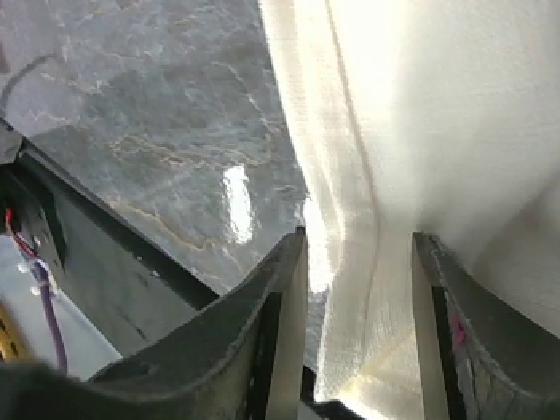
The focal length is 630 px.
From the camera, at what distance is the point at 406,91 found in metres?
0.126

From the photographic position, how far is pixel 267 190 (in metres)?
0.211

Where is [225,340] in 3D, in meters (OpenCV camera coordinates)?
(-0.007, 0.018, 0.088)

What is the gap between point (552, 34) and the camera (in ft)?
0.323

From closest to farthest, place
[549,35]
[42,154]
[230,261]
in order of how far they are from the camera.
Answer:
[549,35], [230,261], [42,154]

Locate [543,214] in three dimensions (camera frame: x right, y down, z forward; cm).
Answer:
(5.2, 0.1, 11.8)

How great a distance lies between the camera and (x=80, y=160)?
358 mm

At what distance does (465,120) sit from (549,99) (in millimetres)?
19

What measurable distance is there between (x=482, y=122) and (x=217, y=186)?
0.138 metres

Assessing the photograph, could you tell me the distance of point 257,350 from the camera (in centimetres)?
8.9

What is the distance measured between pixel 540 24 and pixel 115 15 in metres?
0.187

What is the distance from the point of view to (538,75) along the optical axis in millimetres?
103

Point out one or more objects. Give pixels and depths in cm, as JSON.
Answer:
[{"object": "napkin", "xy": [450, 16], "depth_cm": 11.0}]

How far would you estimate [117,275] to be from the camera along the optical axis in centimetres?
38.8

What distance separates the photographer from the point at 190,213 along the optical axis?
0.887ft

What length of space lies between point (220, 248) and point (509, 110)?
167 millimetres

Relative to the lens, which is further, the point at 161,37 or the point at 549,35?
the point at 161,37

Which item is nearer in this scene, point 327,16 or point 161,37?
point 327,16
